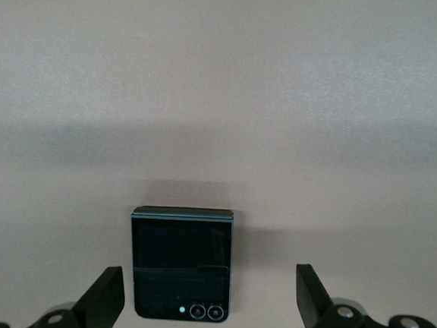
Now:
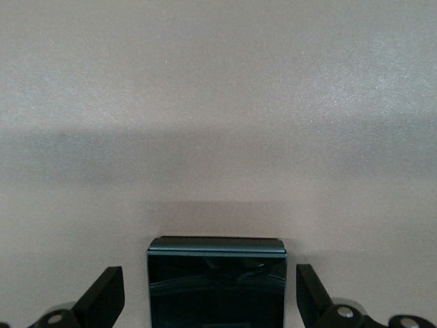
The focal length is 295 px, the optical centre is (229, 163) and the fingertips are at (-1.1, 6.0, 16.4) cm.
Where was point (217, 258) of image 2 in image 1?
[182, 221]
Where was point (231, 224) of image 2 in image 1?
[194, 198]
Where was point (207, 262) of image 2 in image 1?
[175, 223]
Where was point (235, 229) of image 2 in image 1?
[198, 202]
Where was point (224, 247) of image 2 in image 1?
[188, 214]
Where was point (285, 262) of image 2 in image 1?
[231, 225]
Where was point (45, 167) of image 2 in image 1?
[55, 151]
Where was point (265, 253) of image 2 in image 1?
[217, 219]
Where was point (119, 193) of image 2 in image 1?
[111, 173]
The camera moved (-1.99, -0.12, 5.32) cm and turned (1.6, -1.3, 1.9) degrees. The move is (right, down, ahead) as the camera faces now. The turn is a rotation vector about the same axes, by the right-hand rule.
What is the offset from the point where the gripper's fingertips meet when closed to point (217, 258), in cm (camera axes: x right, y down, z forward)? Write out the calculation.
Same point in image 1: (182, 221)
Lens distortion: small
Without the rotation = (182, 221) rotated by (-1.6, 1.3, -1.9) degrees = (191, 231)
Parallax in y = 231 - 258 = -27 px
Pixels from centre = 231 - 163 = 68 px
Depth = (focal length × move down - pixels from centre × move ahead) / parallax = (295 × (-0.12) - 68 × 5.32) / (-27) = (-35.4 - 361.76) / (-27) = -397.16 / (-27) = 14.7 cm
Right of the camera = (x - centre x) × depth / focal length = (217 - 229) × 14.7 / 295 = -0.6 cm
Down from the camera = (y - centre y) × depth / focal length = (258 - 163) × 14.7 / 295 = 4.7 cm
From the fingertips = (right, down, depth) - fingertips = (-0.6, 4.7, 14.7) - (-1.1, 6.0, 16.4) = (0.5, -1.3, -1.7) cm
Is that point where the fingertips would close? maybe
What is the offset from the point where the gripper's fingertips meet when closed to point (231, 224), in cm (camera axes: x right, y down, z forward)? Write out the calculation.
Same point in image 1: (194, 198)
Lens distortion: small
Without the rotation = (194, 198) rotated by (-1.6, 1.3, -1.9) degrees = (202, 207)
Parallax in x = 202 - 231 = -29 px
Pixels from centre = 202 - 229 = -27 px
Depth = (focal length × move right - pixels from centre × move ahead) / parallax = (295 × (-1.99) - (-27) × 5.32) / (-29) = (-587.05 - (-143.64)) / (-29) = -443.41 / (-29) = 15.3 cm
Right of the camera = (x - centre x) × depth / focal length = (231 - 229) × 15.3 / 295 = 0.1 cm
Down from the camera = (y - centre y) × depth / focal length = (224 - 163) × 15.3 / 295 = 3.2 cm
From the fingertips = (right, down, depth) - fingertips = (0.1, 3.2, 15.3) - (-1.1, 6.0, 16.4) = (1.2, -2.8, -1.1) cm
Is that point where the fingertips would close? no
